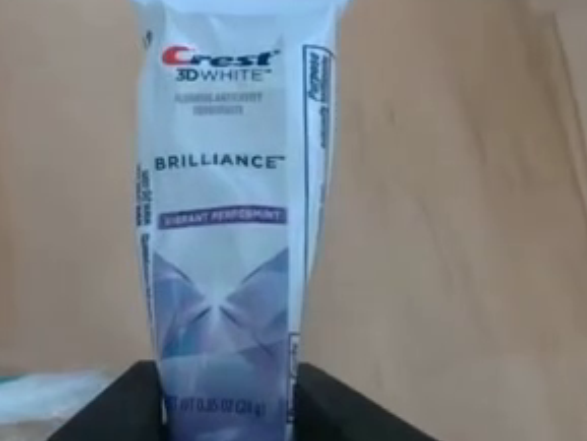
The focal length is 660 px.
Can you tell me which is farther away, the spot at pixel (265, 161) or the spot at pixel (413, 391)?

Measured from the camera, the farther of the spot at pixel (265, 161) and the spot at pixel (413, 391) is the spot at pixel (413, 391).

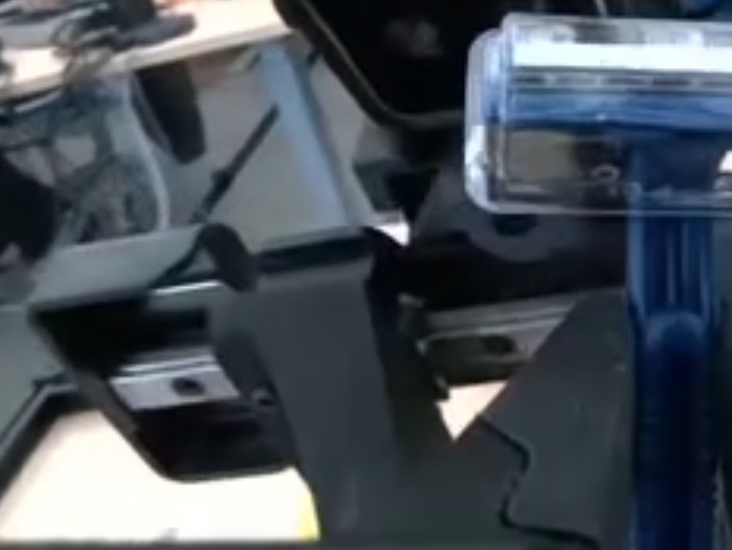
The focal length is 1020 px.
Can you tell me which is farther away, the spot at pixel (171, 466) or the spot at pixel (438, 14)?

Measured from the camera, the farther of the spot at pixel (171, 466) and the spot at pixel (438, 14) is the spot at pixel (171, 466).

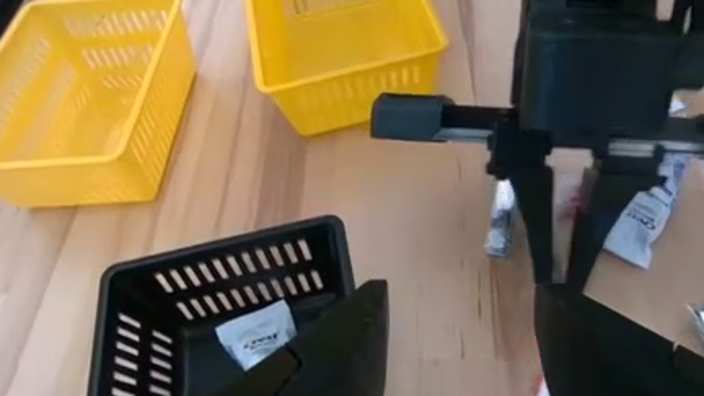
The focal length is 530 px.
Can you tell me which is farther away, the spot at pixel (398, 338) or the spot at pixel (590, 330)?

Measured from the camera, the farther of the spot at pixel (398, 338) and the spot at pixel (590, 330) is the spot at pixel (398, 338).

